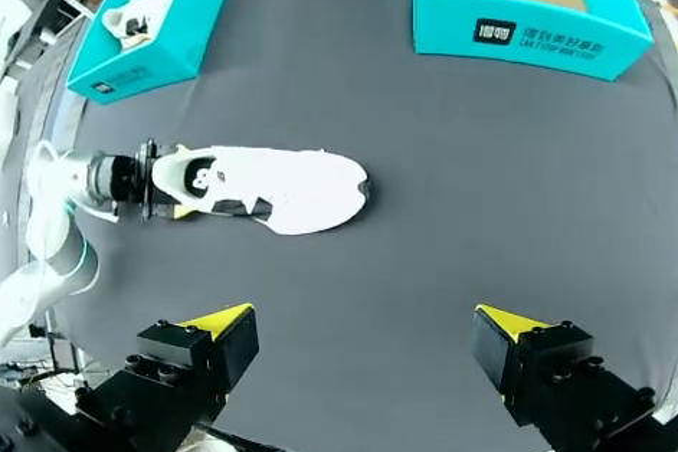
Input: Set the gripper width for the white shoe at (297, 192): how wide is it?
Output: Close to 3.6 inches.
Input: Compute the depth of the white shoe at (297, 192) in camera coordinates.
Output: About 14.1 inches.
